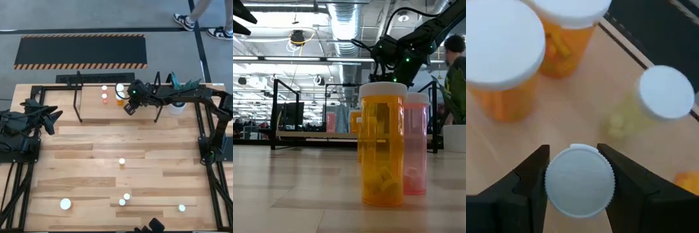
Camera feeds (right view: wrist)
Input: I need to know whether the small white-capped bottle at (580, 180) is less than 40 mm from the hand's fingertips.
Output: yep
